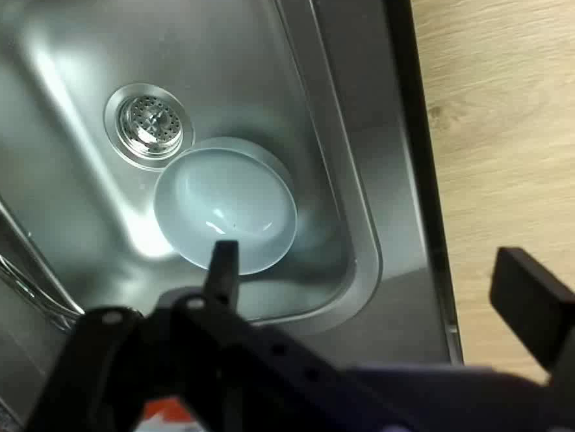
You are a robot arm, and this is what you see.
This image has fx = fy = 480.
Q: Find the pale bowl and give the pixel.
A: [224, 205]
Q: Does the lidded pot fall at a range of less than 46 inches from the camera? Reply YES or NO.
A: Not found.
